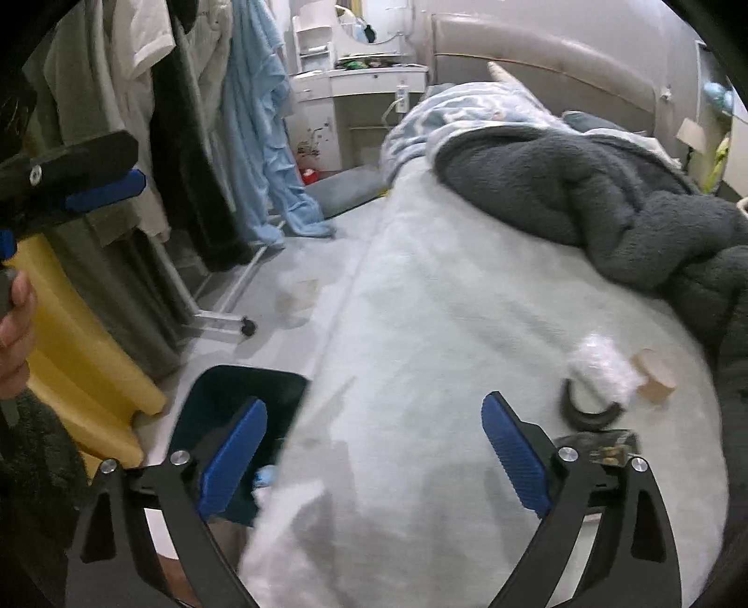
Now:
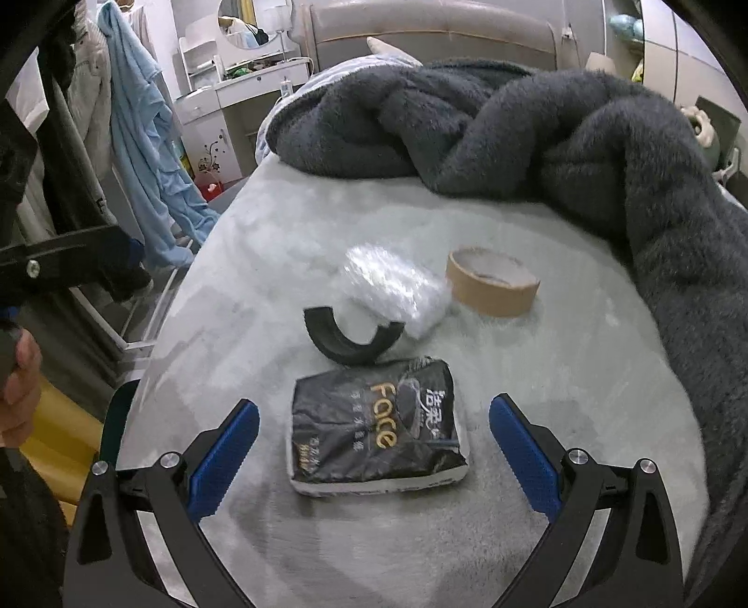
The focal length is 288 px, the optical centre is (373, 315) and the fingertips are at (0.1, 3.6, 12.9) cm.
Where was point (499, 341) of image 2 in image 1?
[648, 421]
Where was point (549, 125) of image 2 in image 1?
[696, 250]
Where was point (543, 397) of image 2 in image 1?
[665, 461]
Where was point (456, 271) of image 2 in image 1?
[640, 368]
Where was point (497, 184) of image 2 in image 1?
[648, 283]
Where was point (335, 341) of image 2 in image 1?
[576, 410]
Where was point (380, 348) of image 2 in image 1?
[608, 421]
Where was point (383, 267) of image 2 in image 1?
[611, 360]
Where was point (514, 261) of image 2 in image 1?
[664, 363]
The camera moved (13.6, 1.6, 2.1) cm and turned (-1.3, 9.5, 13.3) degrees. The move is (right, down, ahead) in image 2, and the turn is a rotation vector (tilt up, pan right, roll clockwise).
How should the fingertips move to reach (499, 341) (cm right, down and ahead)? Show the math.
Match in image 1: (648, 421)
Lens distortion: too large to triangulate
Depth ≈ 14.6 cm
Right of the camera ≈ 6.9 cm
Down from the camera ≈ 1.4 cm
Offset = (right, down, depth) - fingertips = (6.9, 1.4, 14.6) - (0.1, 3.6, 12.9) = (6.8, -2.2, 1.7) cm
Between the fingers? no
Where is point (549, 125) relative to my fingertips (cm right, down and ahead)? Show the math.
Match in image 1: (696, 250)
Lens distortion: too large to triangulate
Depth ≈ 16.9 cm
Right of the camera ≈ 14.9 cm
Down from the camera ≈ -16.1 cm
Offset = (right, down, depth) - fingertips = (14.9, -16.1, 16.9) - (0.1, 3.6, 12.9) = (14.8, -19.7, 4.0) cm
Between the fingers? no
